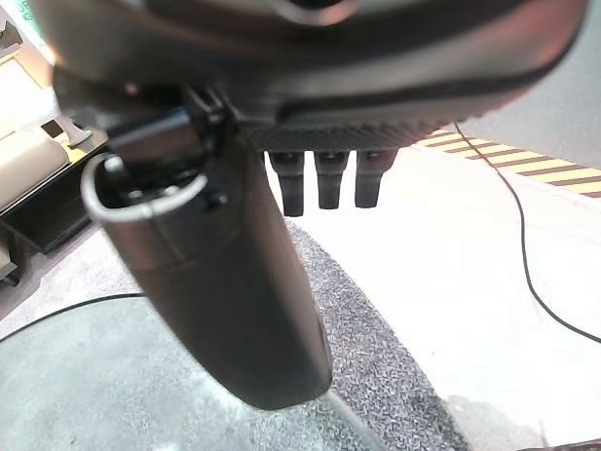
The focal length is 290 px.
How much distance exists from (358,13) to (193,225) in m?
0.05

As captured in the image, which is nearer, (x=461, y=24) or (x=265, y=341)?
(x=461, y=24)

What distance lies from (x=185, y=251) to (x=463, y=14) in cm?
7.1

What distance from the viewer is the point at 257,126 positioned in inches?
2.34

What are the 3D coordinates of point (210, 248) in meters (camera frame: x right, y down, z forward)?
(-0.021, 0.005, 0.068)

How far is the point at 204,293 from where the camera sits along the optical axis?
72 mm

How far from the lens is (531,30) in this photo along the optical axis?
0.06m

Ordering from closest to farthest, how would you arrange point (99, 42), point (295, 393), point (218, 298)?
1. point (99, 42)
2. point (218, 298)
3. point (295, 393)

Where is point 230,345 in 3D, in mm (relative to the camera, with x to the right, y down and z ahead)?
(-19, 33, 80)

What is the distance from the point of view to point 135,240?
0.07 metres

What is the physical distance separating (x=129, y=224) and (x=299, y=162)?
89mm

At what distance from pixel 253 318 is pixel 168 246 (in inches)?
1.16

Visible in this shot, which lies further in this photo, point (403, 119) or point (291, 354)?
point (291, 354)

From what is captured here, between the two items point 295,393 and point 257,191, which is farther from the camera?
point 295,393

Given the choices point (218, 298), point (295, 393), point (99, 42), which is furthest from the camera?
point (295, 393)

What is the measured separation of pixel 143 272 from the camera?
0.07 metres

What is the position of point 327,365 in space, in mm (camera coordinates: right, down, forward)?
(11, 56, 116)

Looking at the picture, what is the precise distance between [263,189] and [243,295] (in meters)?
0.03

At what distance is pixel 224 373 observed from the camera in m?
0.09

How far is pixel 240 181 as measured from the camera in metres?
0.06

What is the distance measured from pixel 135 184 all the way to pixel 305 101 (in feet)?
0.13

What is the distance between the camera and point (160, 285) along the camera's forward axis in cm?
7.0

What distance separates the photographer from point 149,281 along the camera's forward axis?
7.0 centimetres
